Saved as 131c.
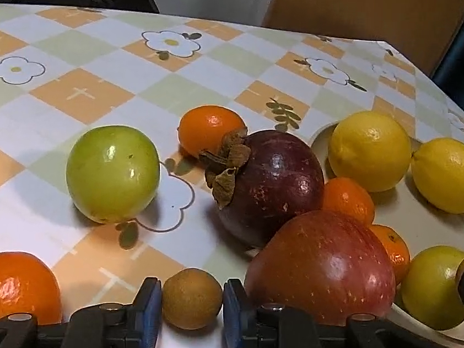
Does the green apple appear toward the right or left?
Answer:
left
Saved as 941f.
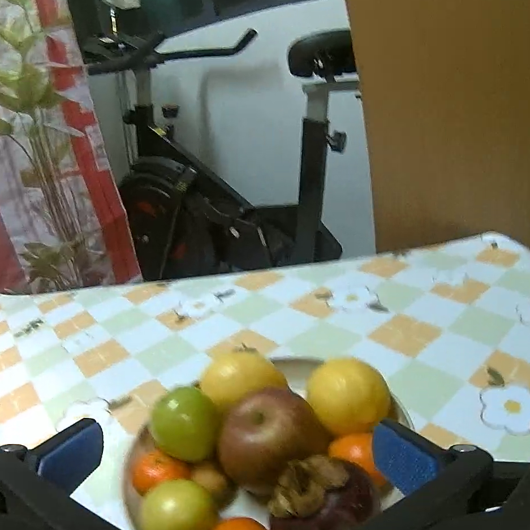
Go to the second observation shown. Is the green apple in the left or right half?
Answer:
left
